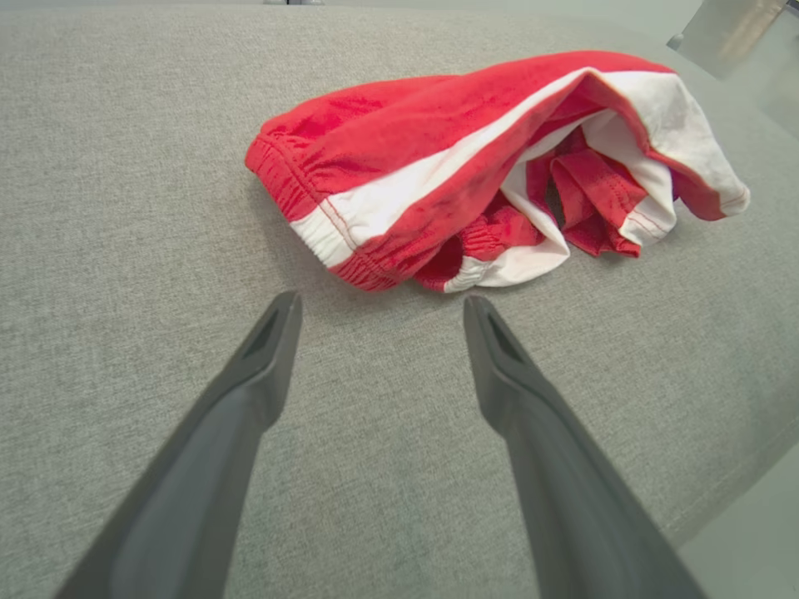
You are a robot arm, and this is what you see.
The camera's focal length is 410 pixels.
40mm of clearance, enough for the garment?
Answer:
No.
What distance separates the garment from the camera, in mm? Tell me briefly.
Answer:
Looks like 159mm.
